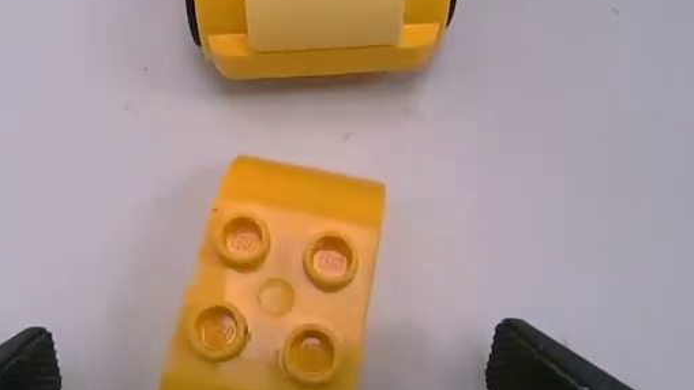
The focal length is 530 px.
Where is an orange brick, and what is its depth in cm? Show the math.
Pixel: (273, 296)
Edges: (183, 306), (362, 343)
Size in pixels = √((362 - 183)² + (343 - 306)²) = 183 px
Actual size ≈ 3.1 cm
Depth = focal length × actual size / size in pixels = 530 × 3.1 / 183 = 9.0 cm
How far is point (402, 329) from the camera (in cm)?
11.0
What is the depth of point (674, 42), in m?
0.135
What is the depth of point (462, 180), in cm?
12.3
